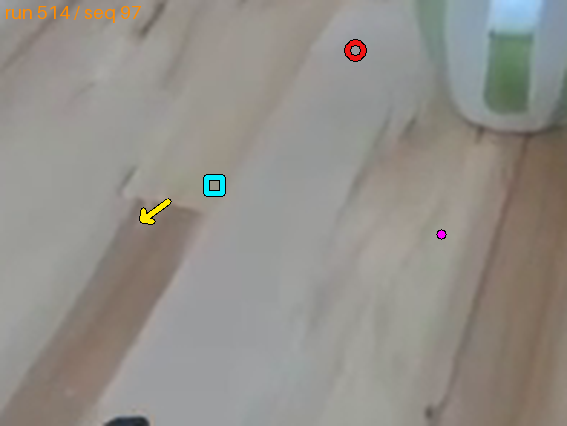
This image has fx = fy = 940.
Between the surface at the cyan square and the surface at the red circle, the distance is 10.0 centimeters.
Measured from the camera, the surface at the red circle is 40.7 centimeters away.
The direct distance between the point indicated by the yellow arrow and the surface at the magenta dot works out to 10.7 centimeters.
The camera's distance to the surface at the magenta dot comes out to 32.1 centimeters.
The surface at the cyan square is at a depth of 34.8 centimeters.
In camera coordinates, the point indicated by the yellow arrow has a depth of 33.8 centimeters.
